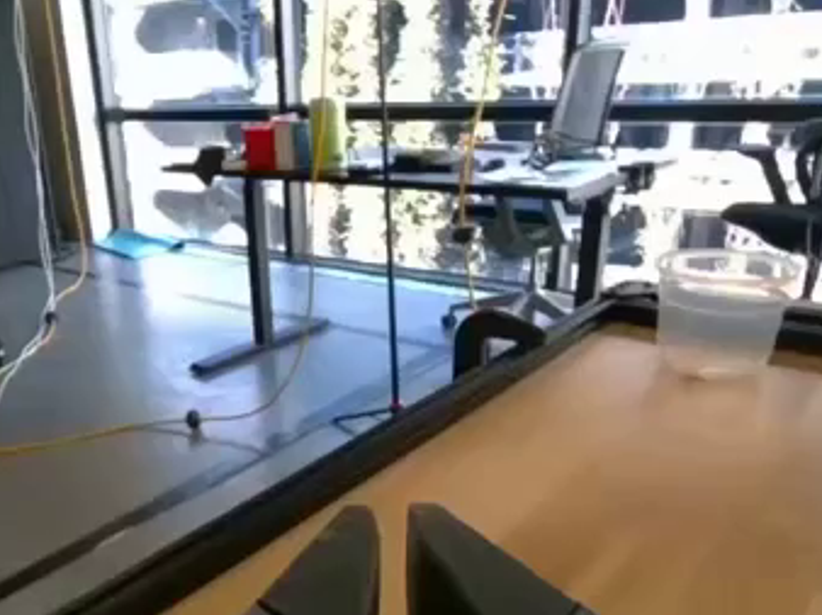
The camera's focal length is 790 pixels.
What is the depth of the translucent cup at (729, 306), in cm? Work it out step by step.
Actual size ≈ 10.2 cm
Edge pixels: (727, 376), (731, 252)
Size in the image = √((731 - 727)² + (376 - 252)²) = 124 px
Depth = focal length × actual size / size in the image = 790 × 10.2 / 124 = 65.0 cm
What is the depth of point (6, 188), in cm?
400.3
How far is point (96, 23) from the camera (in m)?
4.420
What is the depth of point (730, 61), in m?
2.619
